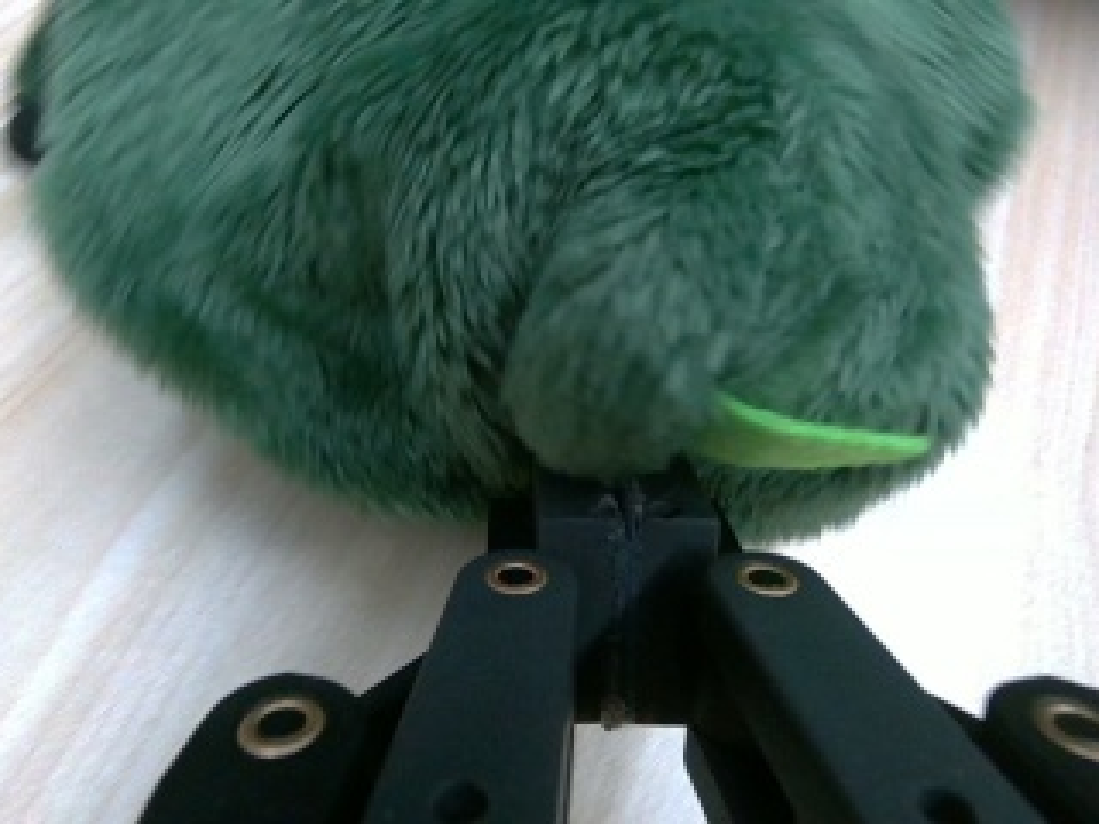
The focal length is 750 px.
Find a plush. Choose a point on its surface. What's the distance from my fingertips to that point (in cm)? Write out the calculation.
Where the fingertips would meet: pixel (592, 461), depth ≈ 11.4 cm
Plush: pixel (485, 235), depth ≈ 7.5 cm
Ahead = object depth − fingertip depth = 7.5 − 11.4 = -3.9 cm
Right of the fingertips ≈ -1.4 cm
Down from the fingertips ≈ -2.5 cm
Total distance = √(ahead² + right² + down²) = √((-3.9)² + (-1.4)² + (-2.5)²) = 4.8 cm
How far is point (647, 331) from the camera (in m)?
0.072
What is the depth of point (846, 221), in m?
0.074
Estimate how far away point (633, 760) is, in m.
0.105
